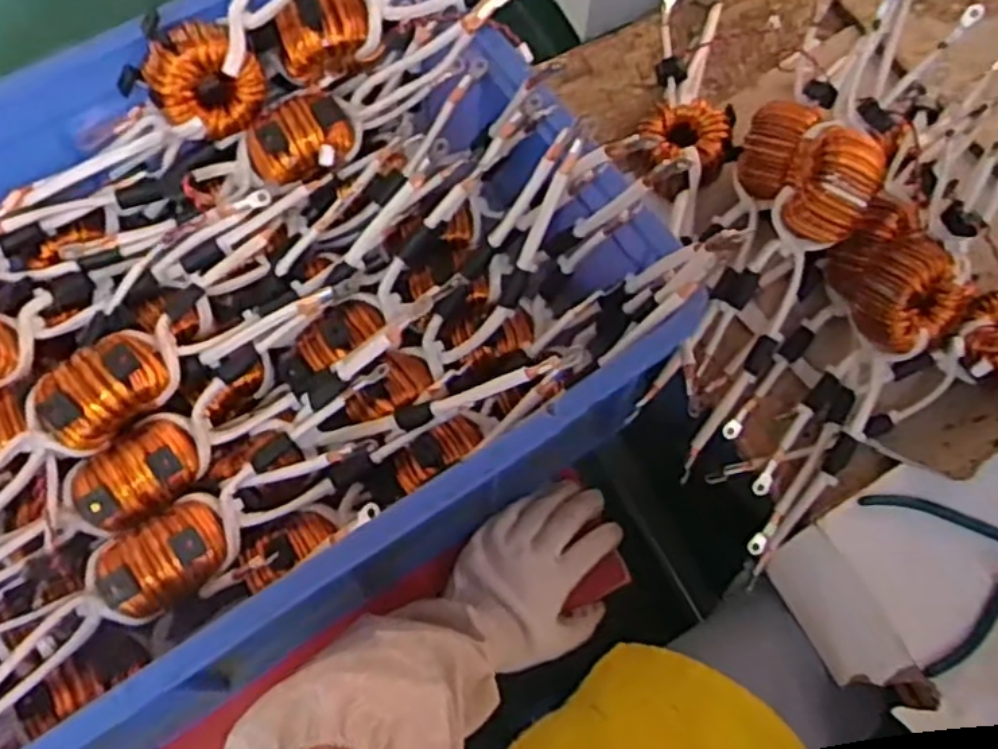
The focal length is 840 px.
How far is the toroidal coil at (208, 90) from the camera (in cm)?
62.3
